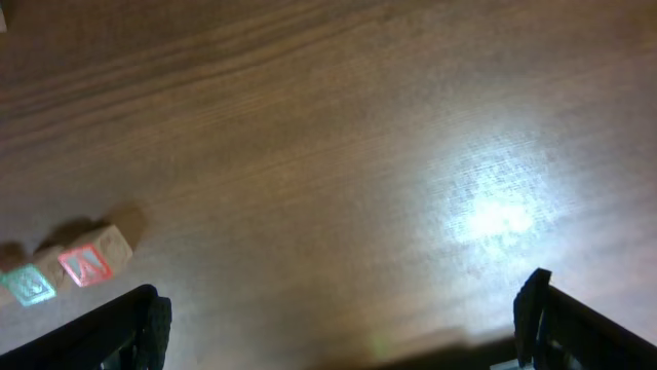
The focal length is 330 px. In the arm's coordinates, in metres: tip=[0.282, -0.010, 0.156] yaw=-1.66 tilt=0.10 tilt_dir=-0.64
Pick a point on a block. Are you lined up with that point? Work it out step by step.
Block: pixel (94, 258)
Spot straight below the gripper: (315, 154)
Offset right in the image ≈ -0.163 m
Offset up in the image ≈ -0.068 m
Image right, in the arm's axes = (cos(yaw), sin(yaw)) = (cos(-1.66), sin(-1.66)) = (-0.089, -0.996)
Image up, in the arm's axes = (-sin(yaw), cos(yaw)) = (0.996, -0.089)
Move = offset right × image right + offset up × image up = -0.163 × (-0.089, -0.996) + (-0.068) × (0.996, -0.089) = (-0.053, 0.168) m
Goal = tip + move = (0.282, -0.010) + (-0.053, 0.168) = (0.229, 0.158) m
Length of the move = √((-0.053)² + 0.168²) = 0.176 m
Lined up (within 0.02 m)? 0.176 ≥ 0.02, so no
